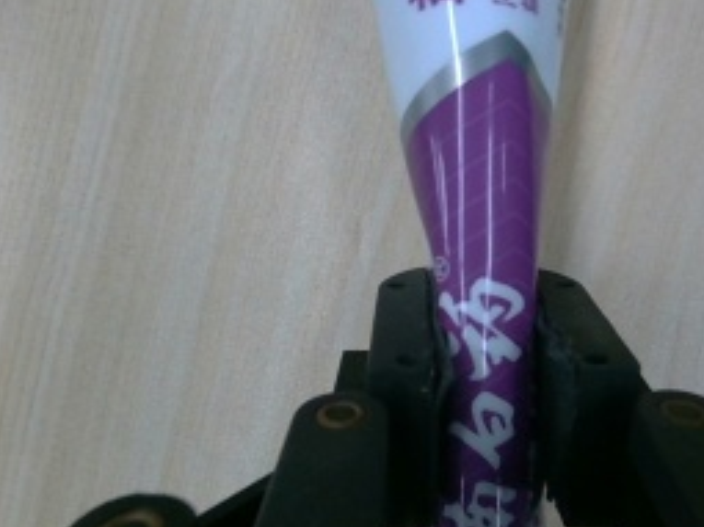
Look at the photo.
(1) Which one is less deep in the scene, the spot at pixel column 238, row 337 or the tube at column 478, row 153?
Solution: The tube at column 478, row 153.
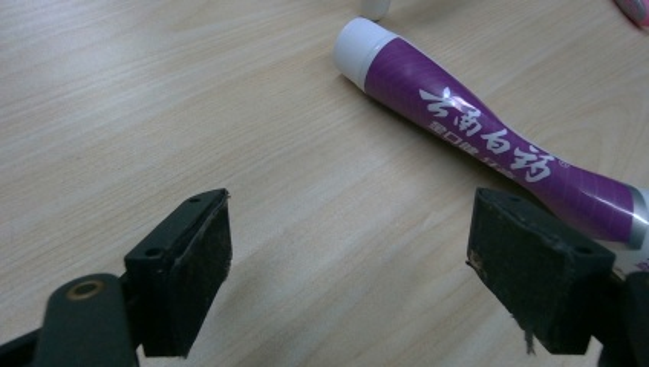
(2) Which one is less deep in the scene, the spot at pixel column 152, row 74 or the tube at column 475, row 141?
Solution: The tube at column 475, row 141.
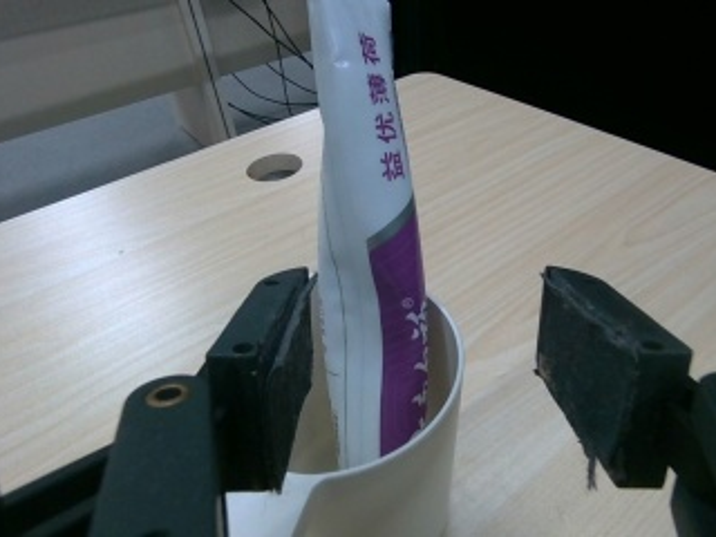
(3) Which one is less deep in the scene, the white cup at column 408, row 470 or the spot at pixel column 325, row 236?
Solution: The white cup at column 408, row 470.
